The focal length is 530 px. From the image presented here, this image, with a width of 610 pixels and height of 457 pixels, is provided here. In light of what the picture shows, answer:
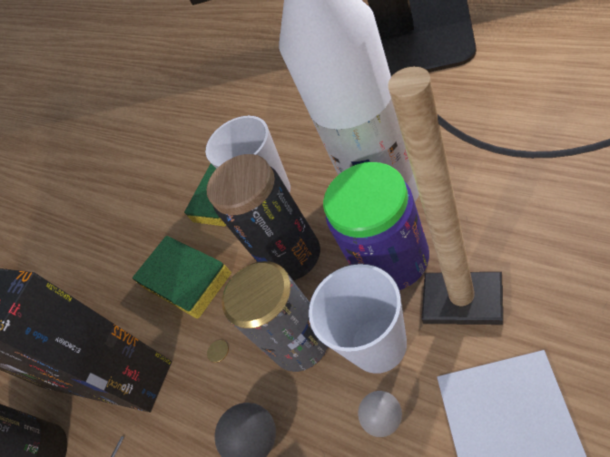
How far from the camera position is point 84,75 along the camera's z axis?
1052 millimetres

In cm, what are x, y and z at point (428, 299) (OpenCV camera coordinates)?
(12.5, 7.2, 53.1)

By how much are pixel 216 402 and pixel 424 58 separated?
524 mm

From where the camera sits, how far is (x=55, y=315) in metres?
0.476

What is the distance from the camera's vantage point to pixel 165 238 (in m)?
0.692

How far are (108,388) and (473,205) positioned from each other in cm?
42.5

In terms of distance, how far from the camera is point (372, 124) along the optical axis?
50.6 cm

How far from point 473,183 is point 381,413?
0.288 metres

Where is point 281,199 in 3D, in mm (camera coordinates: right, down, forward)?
(-22, -28, 531)

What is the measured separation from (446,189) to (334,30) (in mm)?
165

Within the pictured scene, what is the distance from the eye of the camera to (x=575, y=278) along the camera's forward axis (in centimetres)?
50.4

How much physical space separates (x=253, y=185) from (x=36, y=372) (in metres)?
0.281

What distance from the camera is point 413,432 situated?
0.481 metres

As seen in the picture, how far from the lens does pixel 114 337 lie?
53.8cm

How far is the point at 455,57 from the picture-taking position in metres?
0.720

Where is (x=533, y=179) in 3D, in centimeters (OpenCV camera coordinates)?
(25.6, -5.5, 58.2)

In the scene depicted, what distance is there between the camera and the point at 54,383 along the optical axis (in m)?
0.585

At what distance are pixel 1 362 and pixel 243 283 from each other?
0.262 meters
